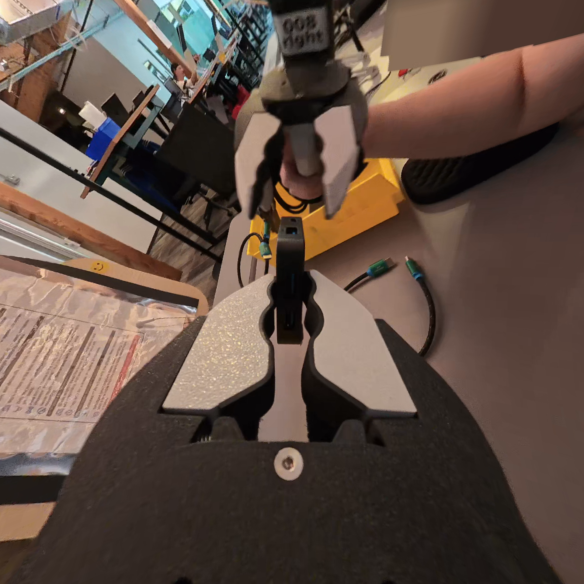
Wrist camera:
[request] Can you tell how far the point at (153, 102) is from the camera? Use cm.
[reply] Close to 241 cm.
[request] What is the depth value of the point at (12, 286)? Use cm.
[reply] It's roughly 33 cm from the lens.
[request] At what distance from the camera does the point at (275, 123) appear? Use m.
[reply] Roughly 0.19 m from the viewpoint.
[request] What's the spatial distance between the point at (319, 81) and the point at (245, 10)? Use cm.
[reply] About 736 cm, straight-line.
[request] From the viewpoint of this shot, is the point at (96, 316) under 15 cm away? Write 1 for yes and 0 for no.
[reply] 0
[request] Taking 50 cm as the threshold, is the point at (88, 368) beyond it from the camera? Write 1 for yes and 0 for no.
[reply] 0
